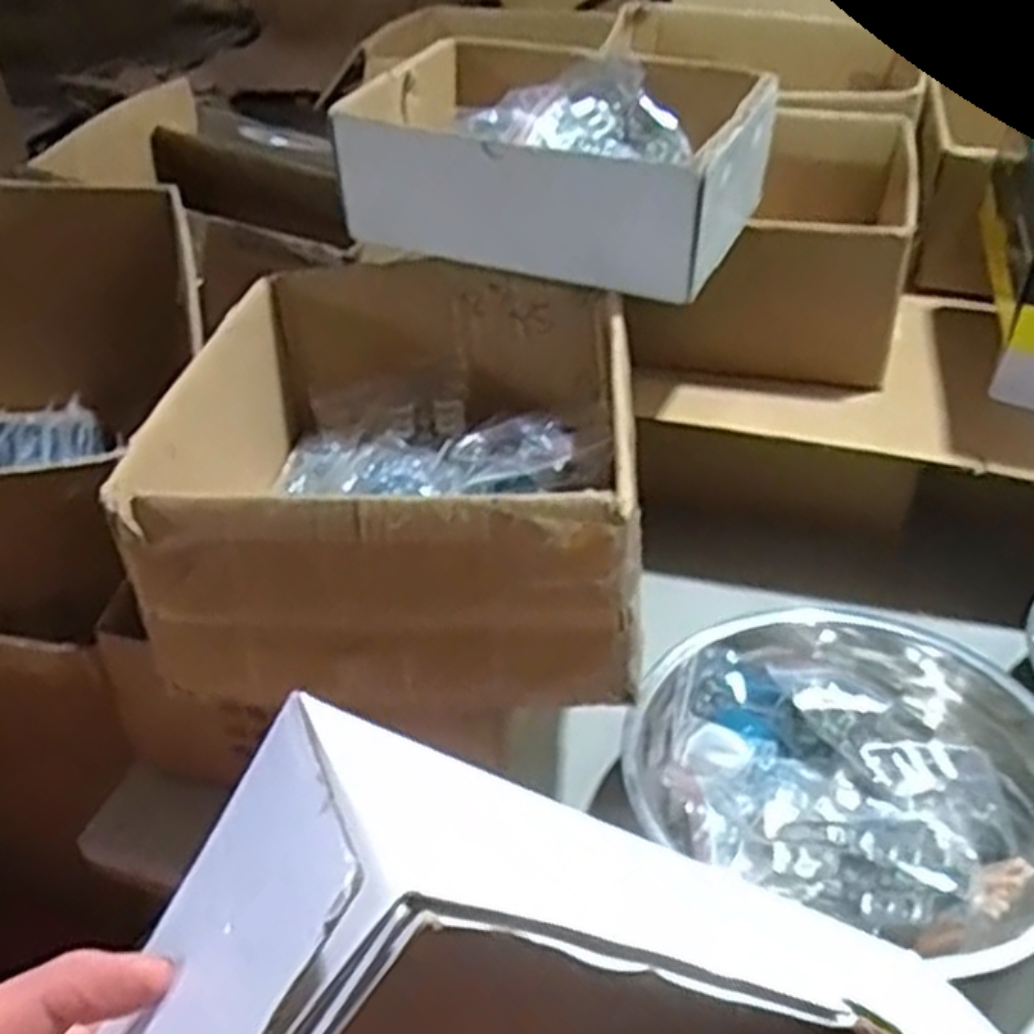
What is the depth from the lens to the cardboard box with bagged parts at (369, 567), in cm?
64.6
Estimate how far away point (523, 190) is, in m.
0.686
